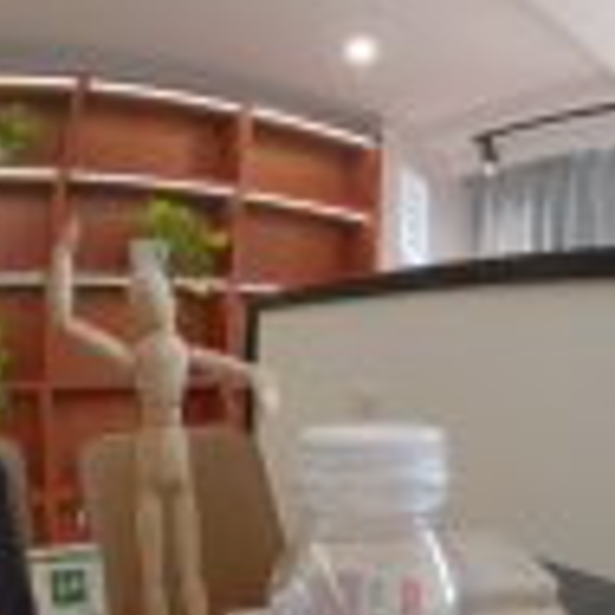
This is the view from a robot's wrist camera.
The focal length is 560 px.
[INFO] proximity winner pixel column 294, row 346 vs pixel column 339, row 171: pixel column 294, row 346
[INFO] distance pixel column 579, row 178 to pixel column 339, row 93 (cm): 128
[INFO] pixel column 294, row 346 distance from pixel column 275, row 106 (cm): 177
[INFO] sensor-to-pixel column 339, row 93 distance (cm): 277
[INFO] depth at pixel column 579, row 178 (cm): 266
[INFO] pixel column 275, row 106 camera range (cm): 266
